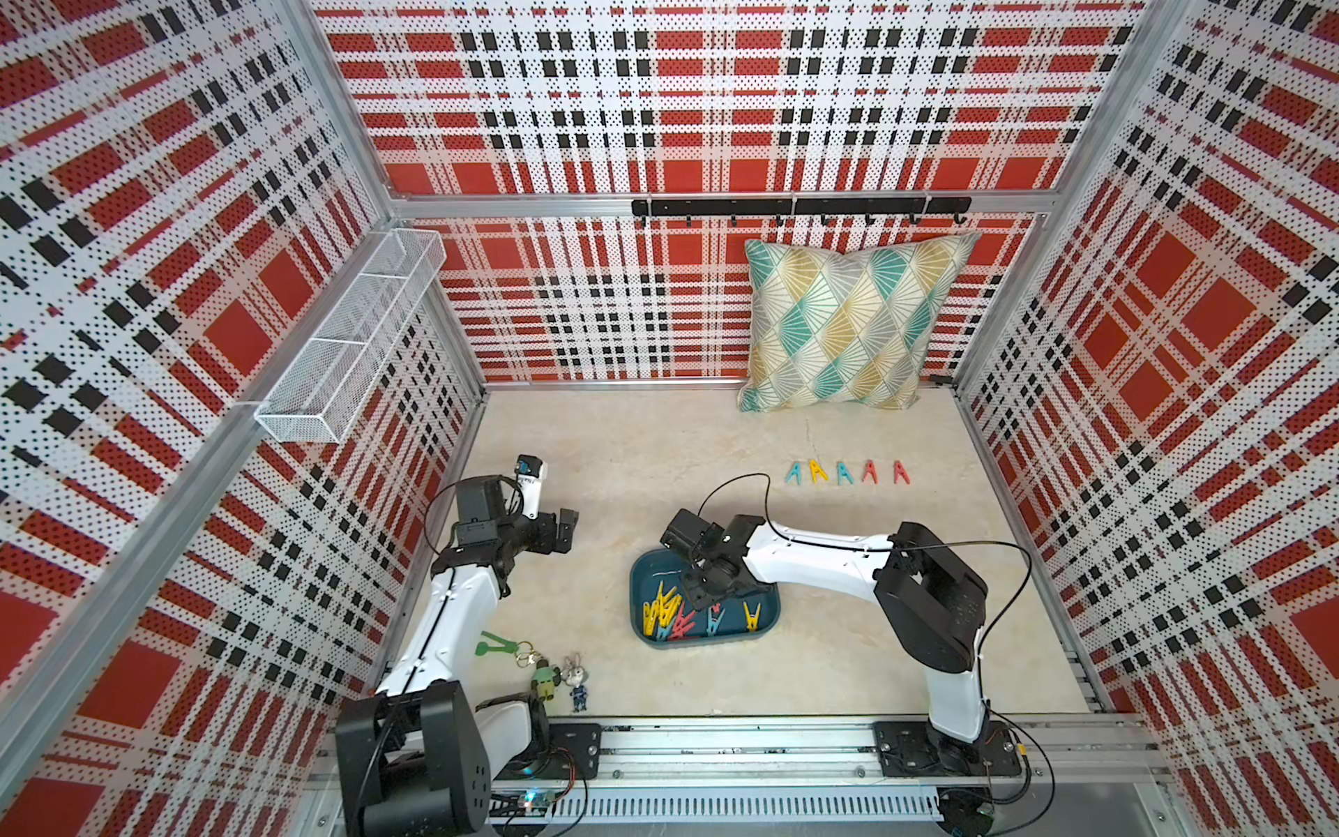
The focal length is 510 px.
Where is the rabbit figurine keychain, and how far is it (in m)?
(575, 676), 0.798 m
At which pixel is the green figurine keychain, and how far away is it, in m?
(548, 676), 0.807 m
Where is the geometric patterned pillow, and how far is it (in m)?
(851, 327), 0.956 m
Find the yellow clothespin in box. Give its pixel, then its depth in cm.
(660, 611), 86.6 cm
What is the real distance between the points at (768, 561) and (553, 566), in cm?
50.5
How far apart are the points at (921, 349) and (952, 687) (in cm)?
70.3
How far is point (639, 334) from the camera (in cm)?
119.1
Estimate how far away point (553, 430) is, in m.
1.165
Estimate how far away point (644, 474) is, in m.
1.078
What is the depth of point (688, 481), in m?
1.075
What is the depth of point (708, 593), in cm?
79.0
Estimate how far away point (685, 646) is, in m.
0.843
